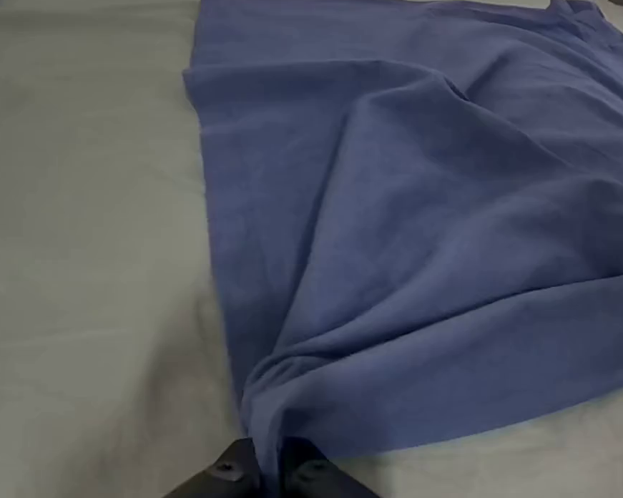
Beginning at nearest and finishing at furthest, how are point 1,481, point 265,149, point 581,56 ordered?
1. point 1,481
2. point 265,149
3. point 581,56

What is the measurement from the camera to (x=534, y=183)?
0.627 feet

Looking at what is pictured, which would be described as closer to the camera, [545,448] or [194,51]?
[545,448]

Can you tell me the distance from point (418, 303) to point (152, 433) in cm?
10.2

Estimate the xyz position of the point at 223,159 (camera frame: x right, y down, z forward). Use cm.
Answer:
(-4.5, -4.6, 20.3)

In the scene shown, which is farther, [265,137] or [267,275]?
[265,137]

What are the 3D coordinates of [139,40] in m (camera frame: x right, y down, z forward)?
(-0.151, -0.191, 0.314)

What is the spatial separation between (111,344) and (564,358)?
0.175 metres

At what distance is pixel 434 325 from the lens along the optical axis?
0.451ft

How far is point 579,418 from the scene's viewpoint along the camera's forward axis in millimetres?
132

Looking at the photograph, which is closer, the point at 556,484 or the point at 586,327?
the point at 556,484

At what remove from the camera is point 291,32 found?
323mm

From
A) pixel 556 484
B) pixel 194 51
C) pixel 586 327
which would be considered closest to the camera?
pixel 556 484

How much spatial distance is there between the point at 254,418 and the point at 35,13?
1.949ft

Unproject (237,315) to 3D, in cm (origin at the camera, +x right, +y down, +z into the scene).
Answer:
(-2.7, 2.5, 14.7)

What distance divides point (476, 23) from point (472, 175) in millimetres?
309

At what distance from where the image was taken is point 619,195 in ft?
0.599

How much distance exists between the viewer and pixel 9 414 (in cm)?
11.1

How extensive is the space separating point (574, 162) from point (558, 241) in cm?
11.3

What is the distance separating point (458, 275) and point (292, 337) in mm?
67

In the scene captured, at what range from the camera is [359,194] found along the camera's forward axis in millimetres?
171

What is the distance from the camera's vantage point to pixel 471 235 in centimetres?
16.0

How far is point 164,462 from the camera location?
11.2cm
